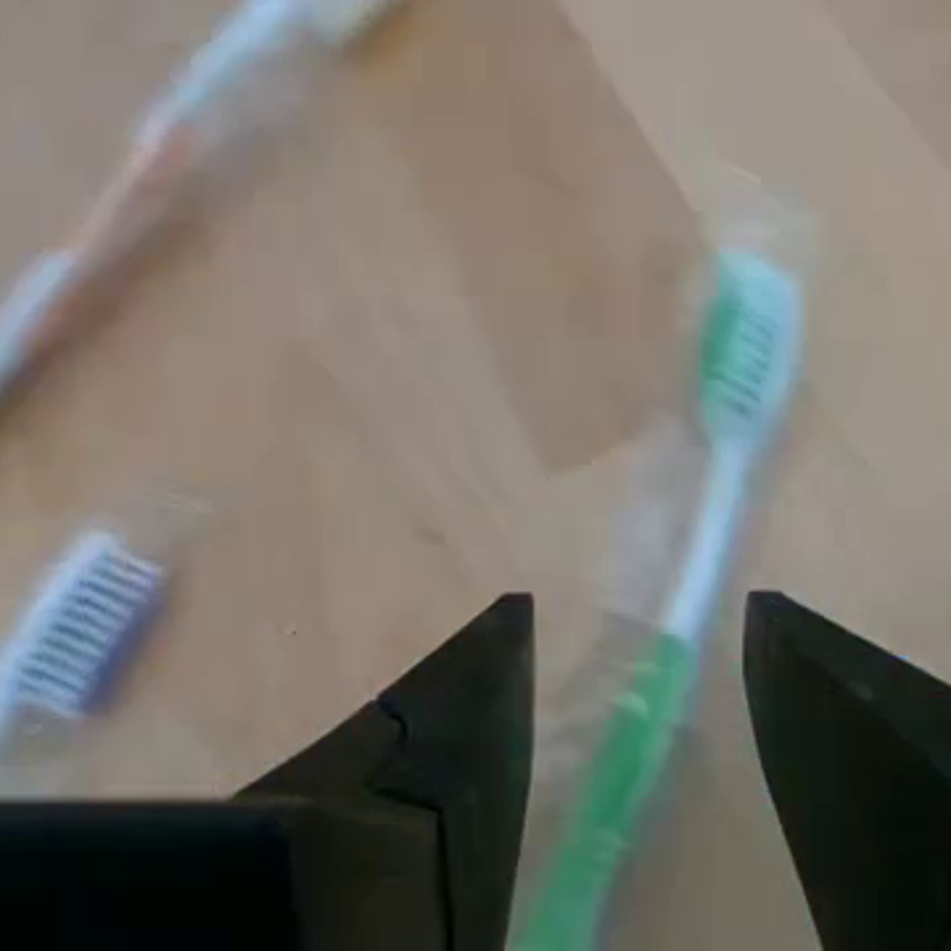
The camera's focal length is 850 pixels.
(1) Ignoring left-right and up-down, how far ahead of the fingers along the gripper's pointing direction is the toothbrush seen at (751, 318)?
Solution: The toothbrush seen at (751, 318) is 5.9 cm ahead.
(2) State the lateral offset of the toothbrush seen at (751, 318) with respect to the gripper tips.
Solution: Estimate: 2.5 cm right.
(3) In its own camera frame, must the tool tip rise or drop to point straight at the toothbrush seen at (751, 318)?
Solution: Up, in the camera frame.
